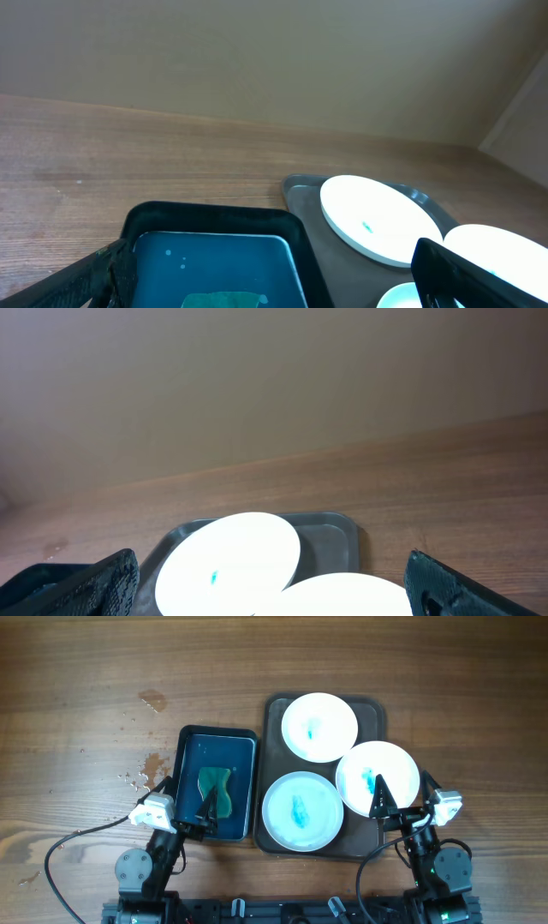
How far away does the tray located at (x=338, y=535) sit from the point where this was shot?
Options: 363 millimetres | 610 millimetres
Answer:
363 millimetres
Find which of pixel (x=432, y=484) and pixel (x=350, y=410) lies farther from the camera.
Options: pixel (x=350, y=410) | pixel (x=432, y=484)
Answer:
pixel (x=350, y=410)
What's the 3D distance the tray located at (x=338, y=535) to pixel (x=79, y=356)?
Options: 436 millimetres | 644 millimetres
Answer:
644 millimetres
